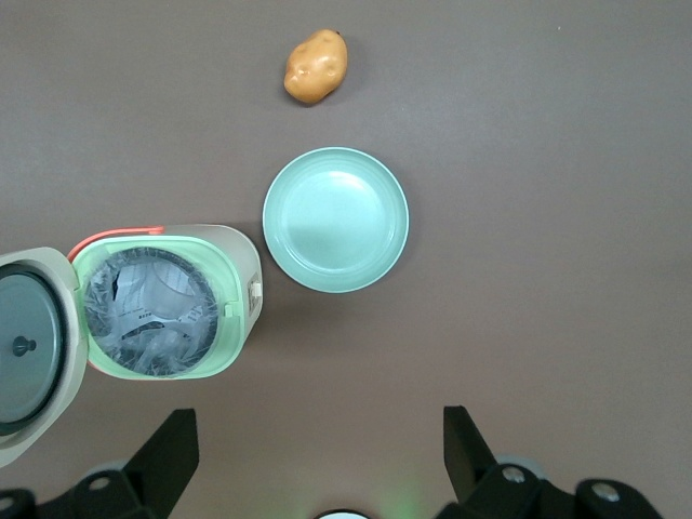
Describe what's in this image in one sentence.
A top-down view of a grey-brown surface shows a yellowish-brown potato, a round turquoise plate and a white and mint-green rice cooker with its lid open and plastic wrapping inside, with black gripper fingers at the bottom.

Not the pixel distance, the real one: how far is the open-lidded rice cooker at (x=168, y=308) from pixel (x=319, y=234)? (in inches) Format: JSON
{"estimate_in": 9.0}

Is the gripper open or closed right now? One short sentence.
The gripper is open, with its two black fingers spread well apart.

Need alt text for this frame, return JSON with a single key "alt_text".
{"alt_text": "Wrist-camera view of a grey surface with a potato, a turquoise plate and an open rice cooker, with black gripper fingers at the bottom edge."}

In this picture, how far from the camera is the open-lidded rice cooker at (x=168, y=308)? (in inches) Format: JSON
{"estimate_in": 17.6}

